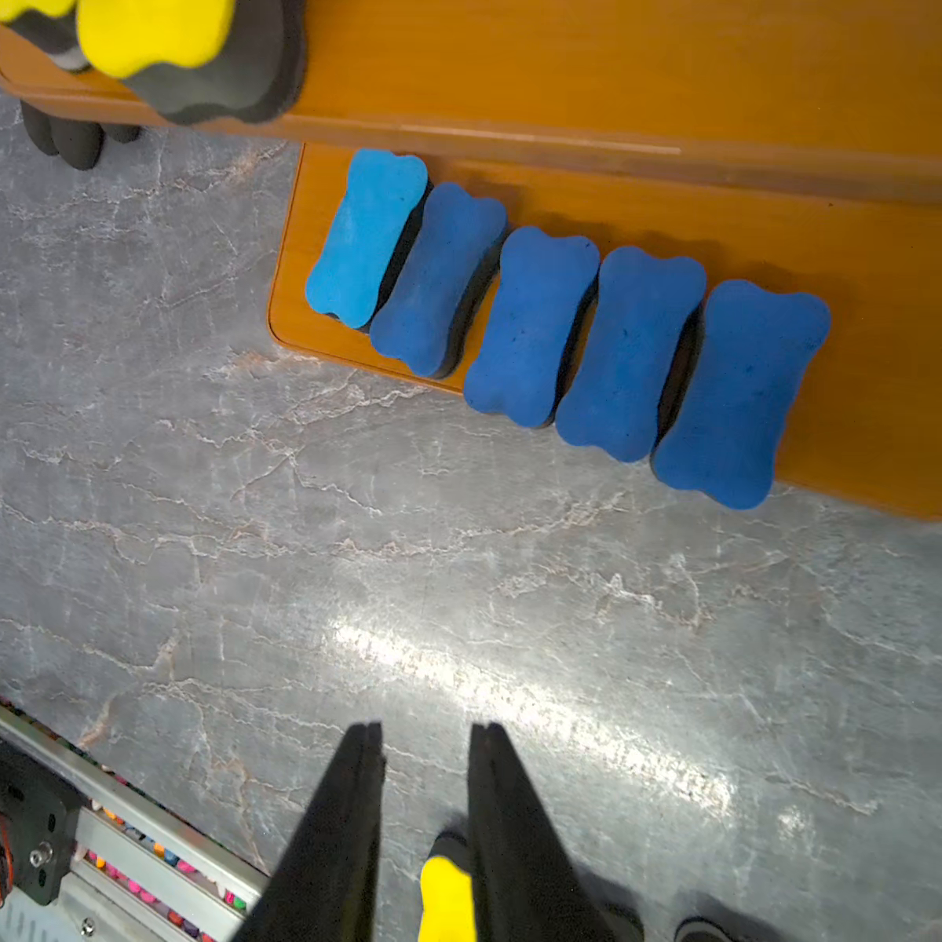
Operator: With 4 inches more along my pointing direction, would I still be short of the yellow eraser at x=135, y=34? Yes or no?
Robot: No
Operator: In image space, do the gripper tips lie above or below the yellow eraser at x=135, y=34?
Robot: Below
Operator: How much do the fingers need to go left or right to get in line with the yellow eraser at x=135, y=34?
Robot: 5.4 centimeters to the left
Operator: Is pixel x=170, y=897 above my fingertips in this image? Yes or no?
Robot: No
